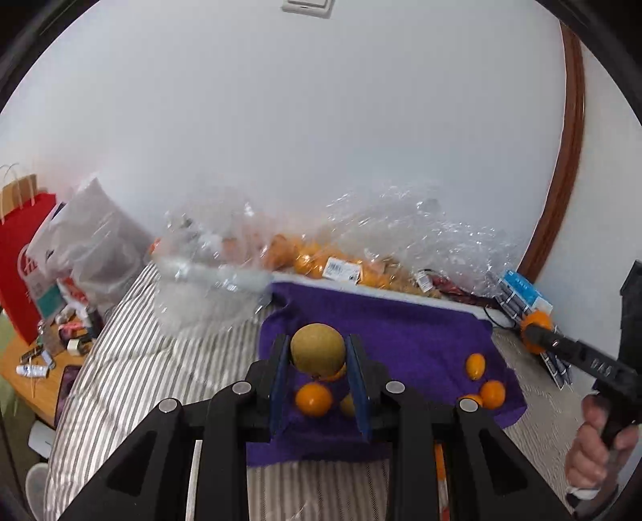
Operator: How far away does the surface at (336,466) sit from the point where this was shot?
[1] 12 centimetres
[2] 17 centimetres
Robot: 2
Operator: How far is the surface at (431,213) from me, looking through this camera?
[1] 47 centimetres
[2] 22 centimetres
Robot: 1
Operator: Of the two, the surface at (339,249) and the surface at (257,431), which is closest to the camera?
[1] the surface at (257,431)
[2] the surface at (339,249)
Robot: 1
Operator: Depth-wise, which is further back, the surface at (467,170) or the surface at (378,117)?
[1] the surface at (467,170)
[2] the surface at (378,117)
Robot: 1
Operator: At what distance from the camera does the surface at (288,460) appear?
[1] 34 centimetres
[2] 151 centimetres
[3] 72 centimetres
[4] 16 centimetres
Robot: 4
